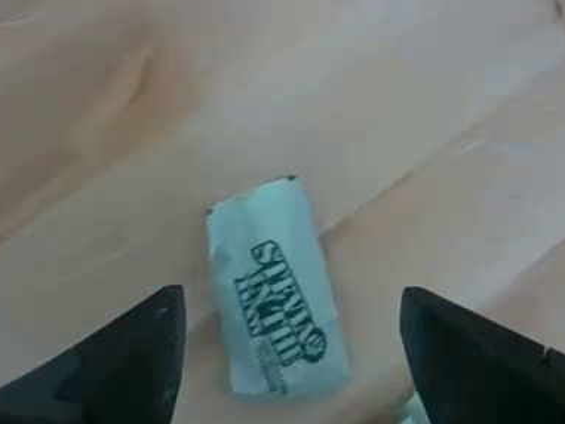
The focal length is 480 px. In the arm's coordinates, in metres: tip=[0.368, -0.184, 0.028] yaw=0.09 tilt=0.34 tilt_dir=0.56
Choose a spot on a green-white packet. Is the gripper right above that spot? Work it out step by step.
Green-white packet: at (282, 332)
Going straight down, the gripper lands at: (282, 295)
Offset right in the image ≈ 0.000 m
Offset up in the image ≈ -0.009 m
Image right, in the arm's axes = (cos(yaw), sin(yaw)) = (cos(0.09), sin(0.09)) = (0.996, 0.090)
Image up, in the arm's axes = (-sin(yaw), cos(yaw)) = (-0.090, 0.996)
Move = offset right × image right + offset up × image up = 0.000 × (0.996, 0.090) + (-0.009) × (-0.090, 0.996) = (0.001, -0.009) m
Target = tip + move = (0.368, -0.184) + (0.001, -0.009) = (0.369, -0.193) m
Distance to move = √(0.001² + (-0.009)²) = 0.009 m
Lined up (within 0.02 m)? 0.009 < 0.02, so yes
